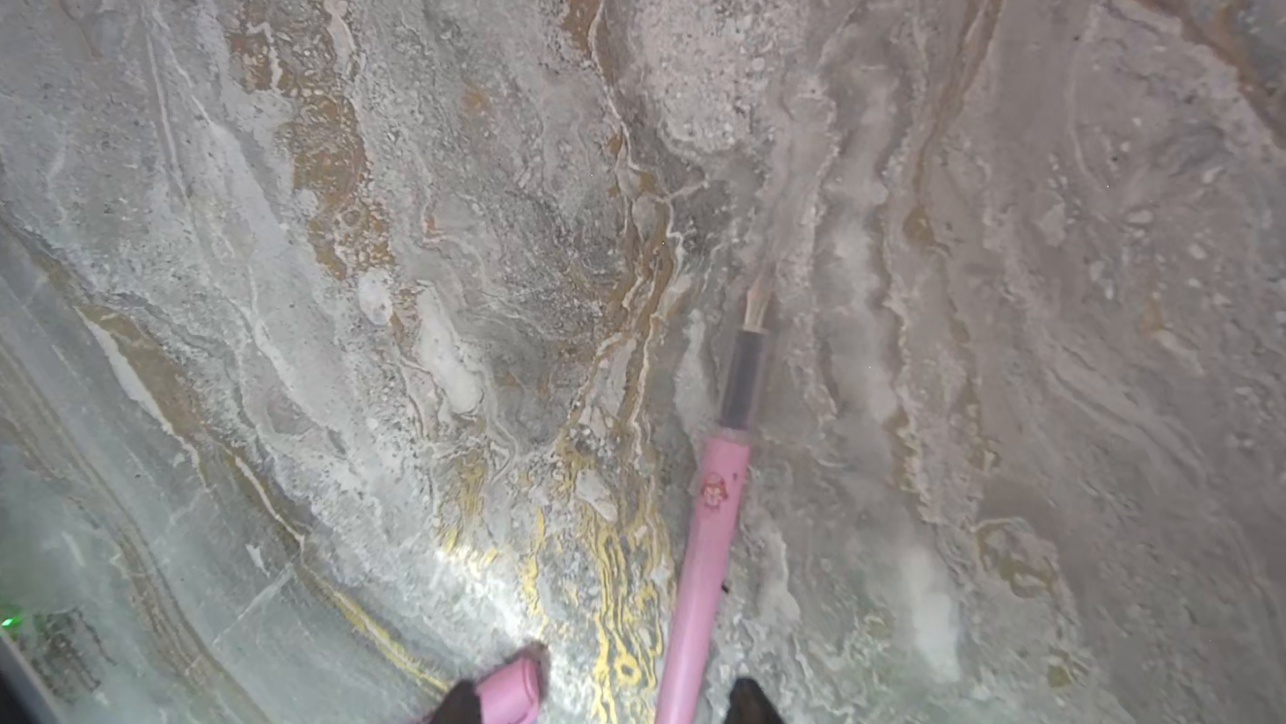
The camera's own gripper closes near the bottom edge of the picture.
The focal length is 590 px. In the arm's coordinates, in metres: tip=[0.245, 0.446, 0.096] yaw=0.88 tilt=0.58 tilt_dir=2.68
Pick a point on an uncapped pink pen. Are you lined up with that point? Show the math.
Uncapped pink pen: pixel (705, 576)
Where the gripper would land: (640, 594)
Gap right in the image ≈ 0.018 m
Gap up in the image ≈ 0.007 m
Image right, in the arm's axes = (cos(yaw), sin(yaw)) = (cos(0.88), sin(0.88)) = (0.637, 0.771)
Image up, in the arm's axes = (-sin(yaw), cos(yaw)) = (-0.771, 0.637)
Move = gap right × image right + gap up × image up = 0.018 × (0.637, 0.771) + 0.007 × (-0.771, 0.637) = (0.006, 0.018) m
Goal = tip + move = (0.245, 0.446) + (0.006, 0.018) = (0.251, 0.464) m
Distance to move = √(0.006² + 0.018²) = 0.019 m
Lined up (within 0.02 m)? 0.019 < 0.02, so yes
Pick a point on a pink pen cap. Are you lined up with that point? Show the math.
Pink pen cap: pixel (506, 704)
Where the gripper would land: (640, 594)
Gap right in the image ≈ -0.038 m
Gap up in the image ≈ -0.028 m
Image right, in the arm's axes = (cos(yaw), sin(yaw)) = (cos(0.88), sin(0.88)) = (0.637, 0.771)
Image up, in the arm's axes = (-sin(yaw), cos(yaw)) = (-0.771, 0.637)
Move = gap right × image right + gap up × image up = -0.038 × (0.637, 0.771) + (-0.028) × (-0.771, 0.637) = (-0.003, -0.047) m
Goal = tip + move = (0.245, 0.446) + (-0.003, -0.047) = (0.242, 0.399) m
Distance to move = √((-0.003)² + (-0.047)²) = 0.047 m
Lined up (within 0.02 m)? 0.047 ≥ 0.02, so no
